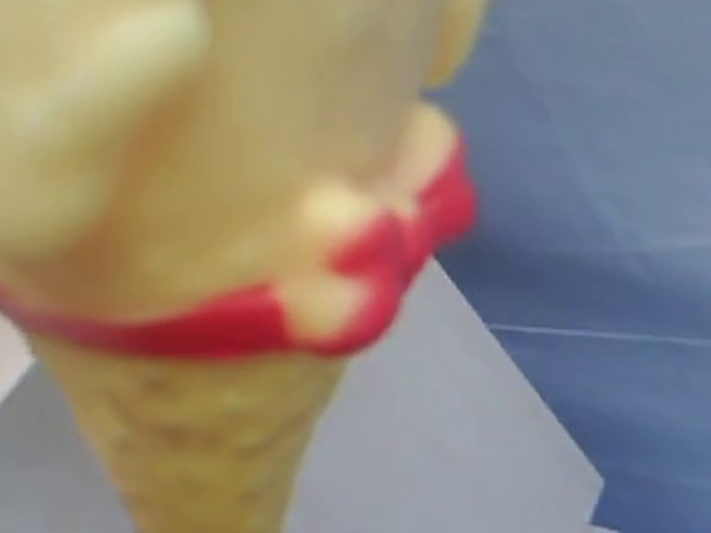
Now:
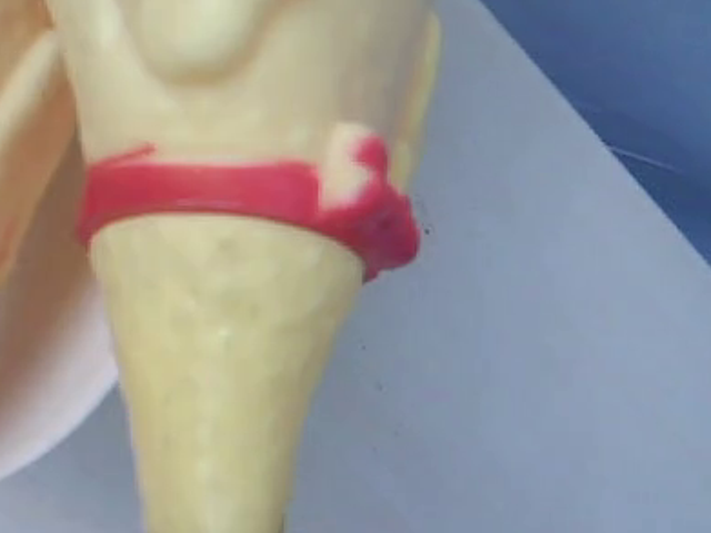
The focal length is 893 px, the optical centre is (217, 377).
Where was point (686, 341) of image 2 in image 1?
[462, 382]
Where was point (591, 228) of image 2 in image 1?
hidden
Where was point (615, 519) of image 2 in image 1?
out of view
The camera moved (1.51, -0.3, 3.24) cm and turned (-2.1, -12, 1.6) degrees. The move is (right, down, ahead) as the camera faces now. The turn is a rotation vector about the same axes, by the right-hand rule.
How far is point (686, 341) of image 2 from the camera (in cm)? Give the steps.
In image 1: (462, 382)
Lens distortion: small
Corrected for the turn = (462, 382) rotated by (2.1, 12, -1.6) degrees = (679, 338)
Shift in x = 679 - 686 = -7 px, too small to triangulate
Depth ≈ 46.7 cm
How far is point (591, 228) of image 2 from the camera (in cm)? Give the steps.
In image 1: hidden, so can't triangulate
Depth ≈ 42.9 cm
